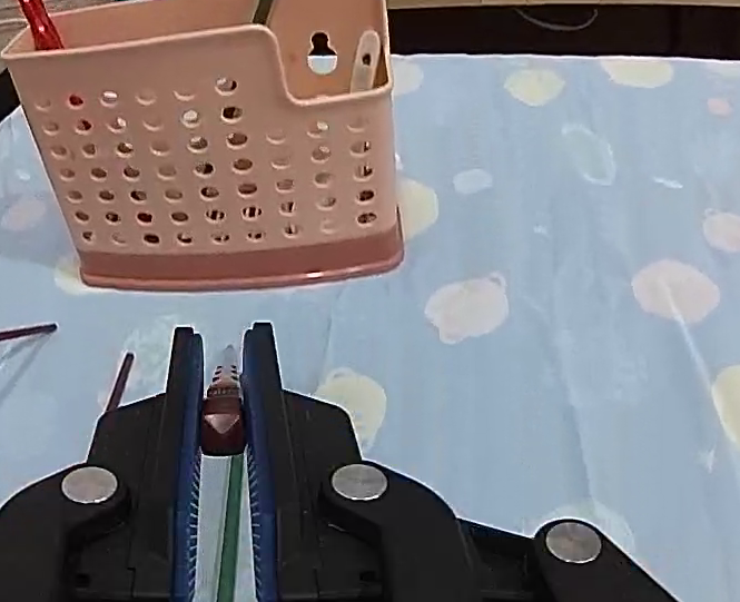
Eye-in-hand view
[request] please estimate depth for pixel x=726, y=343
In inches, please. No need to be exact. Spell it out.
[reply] twelve inches
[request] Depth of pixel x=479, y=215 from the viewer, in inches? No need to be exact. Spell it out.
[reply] sixteen inches
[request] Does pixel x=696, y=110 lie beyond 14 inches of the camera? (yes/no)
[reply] yes
